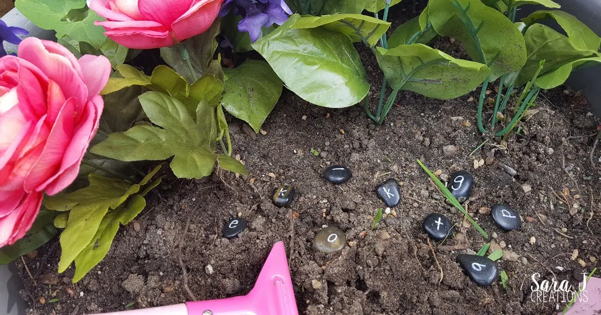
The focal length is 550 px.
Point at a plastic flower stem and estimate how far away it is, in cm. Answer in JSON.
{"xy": [497, 102], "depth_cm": 41.0}
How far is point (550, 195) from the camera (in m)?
0.393
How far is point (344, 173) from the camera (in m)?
0.397
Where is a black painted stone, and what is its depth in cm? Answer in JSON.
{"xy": [478, 269], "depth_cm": 35.1}
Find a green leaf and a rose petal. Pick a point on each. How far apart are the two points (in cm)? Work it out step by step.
Green leaf: pixel (168, 137), depth ≈ 31.2 cm
Rose petal: pixel (77, 147), depth ≈ 24.6 cm
Gap in the image plane ≈ 2.6 cm
Depth gap = 31.2 − 24.6 = 6.6 cm
Straight-line distance = √(gap in the image plane² + depth gap²) = √(2.6² + 6.6²) = 7.1 cm
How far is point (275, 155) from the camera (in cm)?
41.7
